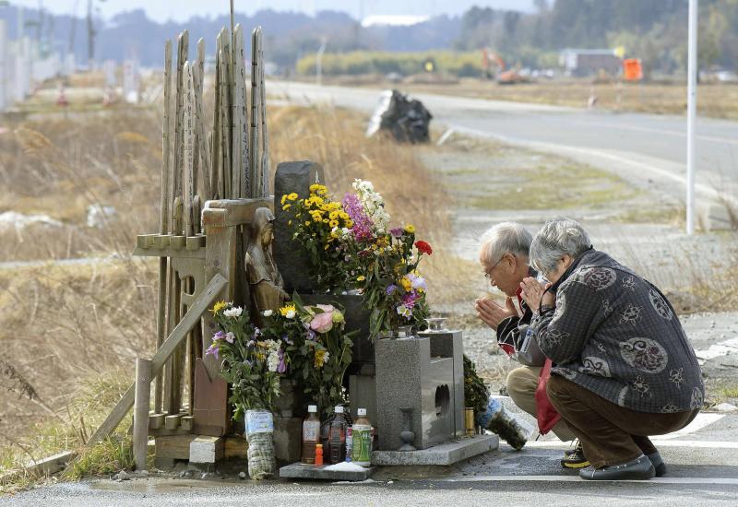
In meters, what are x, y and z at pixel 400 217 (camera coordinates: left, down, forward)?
(-0.38, -0.43, 32.91)

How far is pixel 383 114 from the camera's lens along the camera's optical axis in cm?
6594

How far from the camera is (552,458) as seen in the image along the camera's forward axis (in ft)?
49.5

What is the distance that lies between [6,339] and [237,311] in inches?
562

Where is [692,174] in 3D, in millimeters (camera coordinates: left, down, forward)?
(-4119, -1005, 35219)

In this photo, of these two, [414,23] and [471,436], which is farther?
[414,23]

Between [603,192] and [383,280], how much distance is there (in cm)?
3401

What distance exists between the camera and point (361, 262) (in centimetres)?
1495

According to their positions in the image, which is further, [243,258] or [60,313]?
[60,313]

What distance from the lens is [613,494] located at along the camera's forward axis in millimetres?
12992

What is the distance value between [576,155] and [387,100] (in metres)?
8.10

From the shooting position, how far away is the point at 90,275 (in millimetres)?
32750

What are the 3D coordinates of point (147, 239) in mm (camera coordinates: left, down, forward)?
(1264, -81, 15750)

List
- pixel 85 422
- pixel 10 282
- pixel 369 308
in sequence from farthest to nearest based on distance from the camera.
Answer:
pixel 10 282
pixel 85 422
pixel 369 308

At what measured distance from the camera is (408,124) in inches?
2598

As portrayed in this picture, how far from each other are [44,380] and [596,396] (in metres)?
11.7

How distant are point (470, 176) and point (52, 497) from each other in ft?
136

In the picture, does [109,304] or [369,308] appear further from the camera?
[109,304]

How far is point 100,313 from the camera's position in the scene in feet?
87.1

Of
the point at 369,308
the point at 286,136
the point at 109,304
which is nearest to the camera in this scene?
the point at 369,308

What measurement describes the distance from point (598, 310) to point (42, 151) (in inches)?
778

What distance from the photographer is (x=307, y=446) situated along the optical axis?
575 inches

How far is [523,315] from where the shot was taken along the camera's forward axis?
14.4 meters
